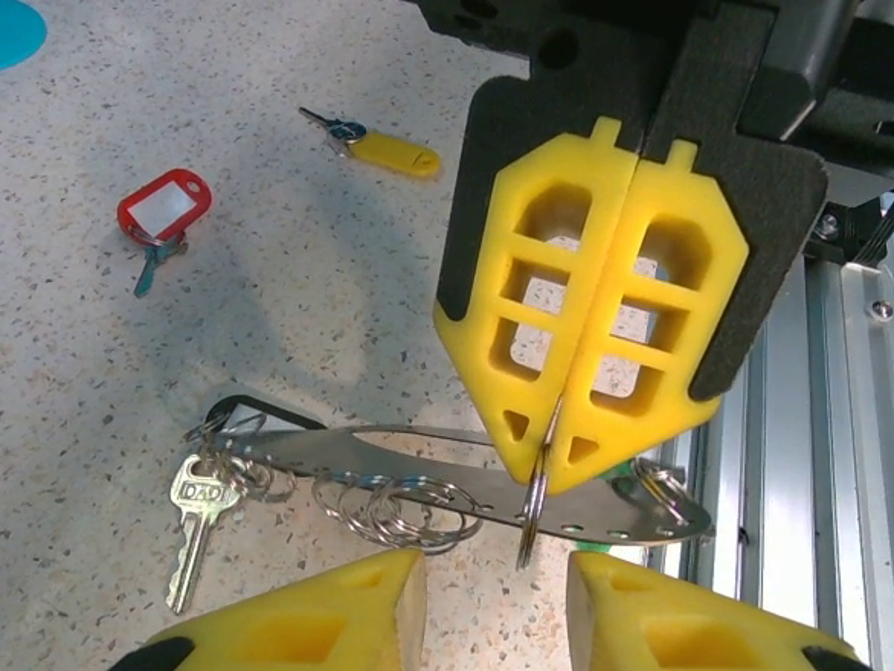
Would 'it's to the right of the red-tagged key @ 165,206' be a correct hint for locating the yellow-tagged key @ 382,150 in this photo?
Yes
To shift the view from the yellow-tagged key @ 382,150 toward the red-tagged key @ 165,206, should the camera pan right or left?
Left
Which way should a virtual pan shift the view, right or left, so that the silver key @ 196,519 drifts toward the edge?
Right
Would a rightward sideways sweep of the gripper, in the camera's view, be the direction that could clip the silver key @ 196,519?
No
